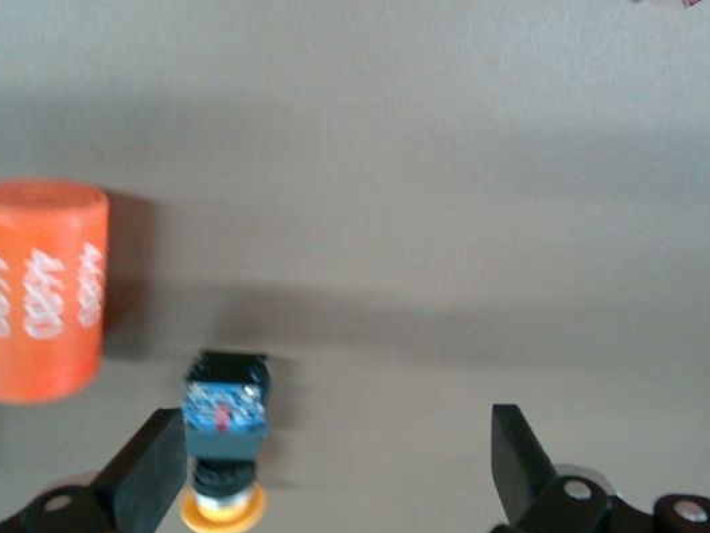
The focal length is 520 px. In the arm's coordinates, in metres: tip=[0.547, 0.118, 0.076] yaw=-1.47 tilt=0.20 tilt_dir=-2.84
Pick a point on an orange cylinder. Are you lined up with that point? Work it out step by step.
Orange cylinder: at (36, 229)
Going straight down, the gripper lands at: (344, 301)
Gap right in the image ≈ -0.112 m
Gap up in the image ≈ 0.052 m
Image right, in the arm's axes = (cos(yaw), sin(yaw)) = (cos(-1.47), sin(-1.47)) = (0.101, -0.995)
Image up, in the arm's axes = (-sin(yaw), cos(yaw)) = (0.995, 0.101)
Move = gap right * image right + gap up * image up = -0.112 * (0.101, -0.995) + 0.052 * (0.995, 0.101) = (0.040, 0.117) m
Goal = tip + move = (0.547, 0.118) + (0.040, 0.117) = (0.587, 0.235) m
Distance to move = sqrt(0.040^2 + 0.117^2) = 0.124 m
Lined up (within 0.02 m)? 0.124 >= 0.02, so no
